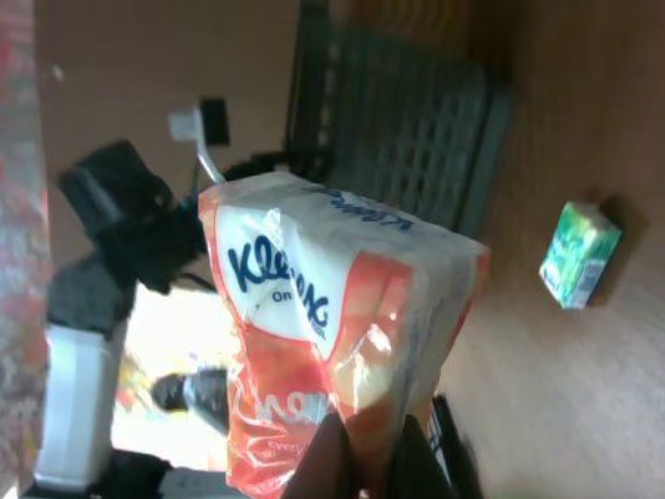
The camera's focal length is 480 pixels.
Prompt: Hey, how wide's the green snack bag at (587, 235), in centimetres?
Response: 4.7 centimetres

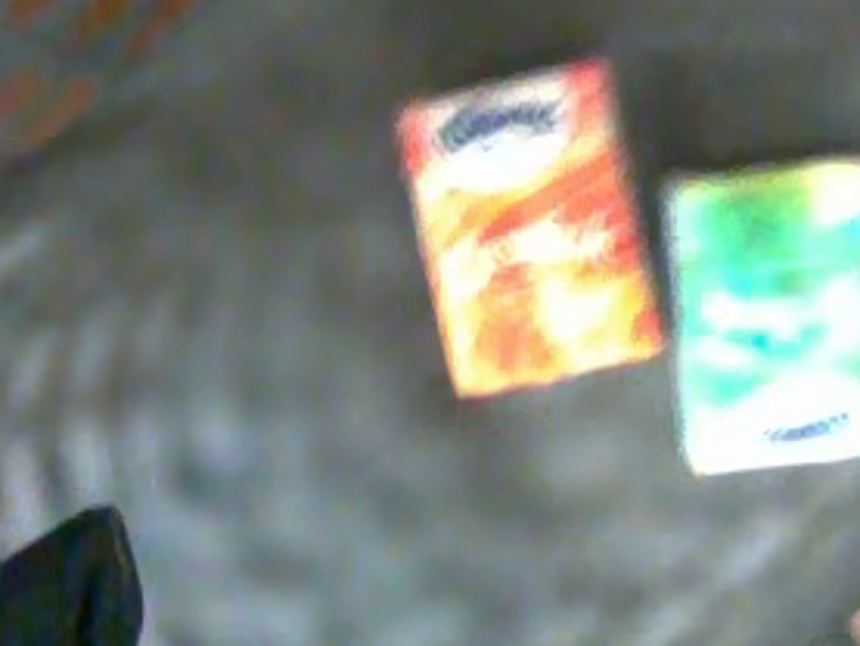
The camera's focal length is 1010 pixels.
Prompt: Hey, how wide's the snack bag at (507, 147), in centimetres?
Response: 5.1 centimetres

